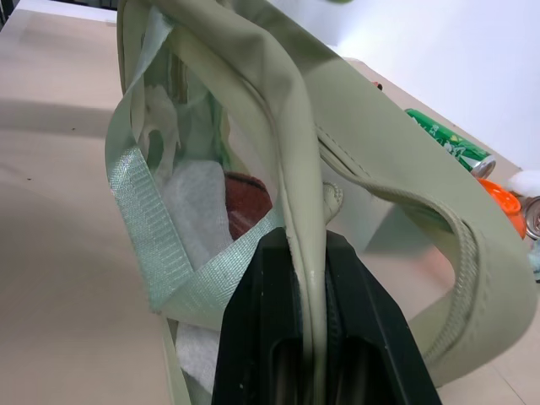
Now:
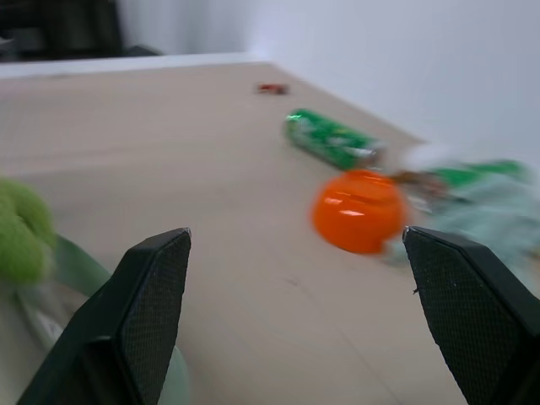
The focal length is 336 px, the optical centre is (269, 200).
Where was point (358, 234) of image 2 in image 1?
hidden
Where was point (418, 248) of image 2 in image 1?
on the gripper
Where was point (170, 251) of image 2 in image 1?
on the gripper
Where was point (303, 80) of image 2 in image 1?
[394, 85]
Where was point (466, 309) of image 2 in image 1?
on the gripper
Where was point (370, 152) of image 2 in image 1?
[486, 165]
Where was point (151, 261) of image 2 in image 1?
on the gripper
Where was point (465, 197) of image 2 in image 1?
out of view
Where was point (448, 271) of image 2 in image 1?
on the gripper
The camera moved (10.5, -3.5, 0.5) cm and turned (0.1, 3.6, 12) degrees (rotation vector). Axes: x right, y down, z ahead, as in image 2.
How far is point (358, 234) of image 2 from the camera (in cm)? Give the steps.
Same point in image 1: hidden, so can't triangulate
Depth ≈ 34.5 cm
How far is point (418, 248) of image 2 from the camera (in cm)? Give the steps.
Same point in image 1: it moves with the camera, so can't triangulate
Depth ≈ 9.4 cm
